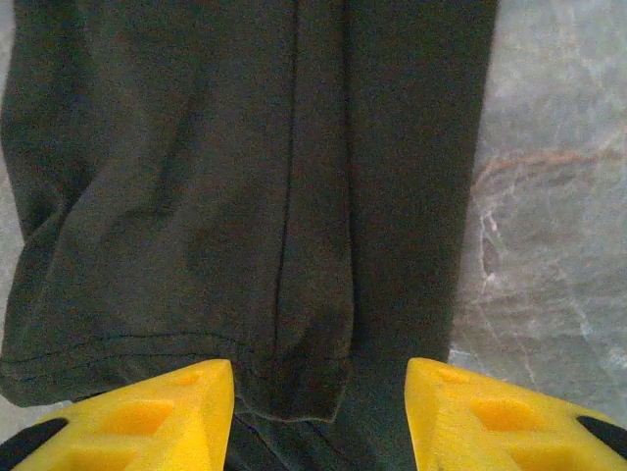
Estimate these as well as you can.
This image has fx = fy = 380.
Q: the depth at pixel (x=299, y=248)? Give it in m.
A: 0.109 meters
Q: Please compute the straight-line distance between pixel (x=317, y=436) and pixel (x=154, y=230). Give it in m.
A: 0.090 meters
Q: Compute the depth of pixel (x=317, y=436) in camera coordinates. Give it in m.
A: 0.132 meters
Q: Determine whether pixel (x=142, y=415) is positioned farther from the camera than pixel (x=312, y=158). Write 1 for yes and 0 for no.
A: 0
Q: depth of pixel (x=494, y=256)
Give it in m.
A: 0.096 meters
Q: Estimate how far from the lens pixel (x=21, y=364) is. Give it in m.
A: 0.139 meters
Q: What's the distance to pixel (x=154, y=230) from the camera position? Give it in m.
A: 0.128 meters
